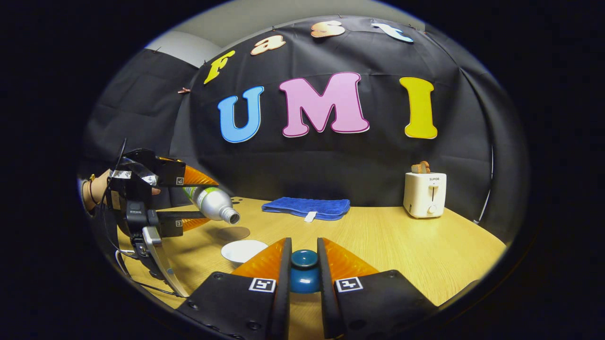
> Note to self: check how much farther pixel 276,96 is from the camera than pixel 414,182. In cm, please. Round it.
Pixel 276,96 is 25 centimeters farther back.
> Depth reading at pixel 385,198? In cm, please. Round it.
Pixel 385,198 sits about 55 centimeters away.
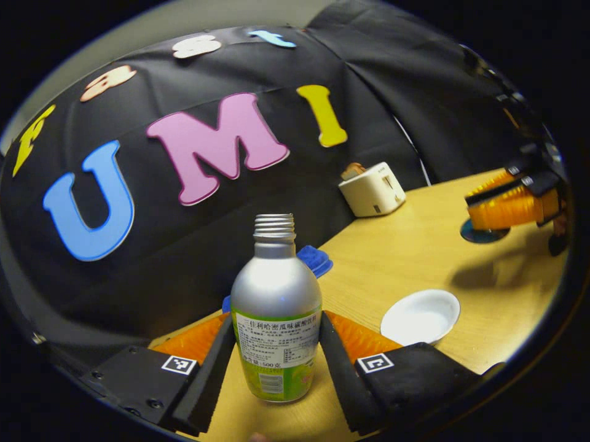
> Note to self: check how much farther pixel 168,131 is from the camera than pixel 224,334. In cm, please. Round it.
Pixel 168,131 is 29 centimeters farther back.
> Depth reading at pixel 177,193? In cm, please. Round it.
Pixel 177,193 sits about 40 centimeters away.
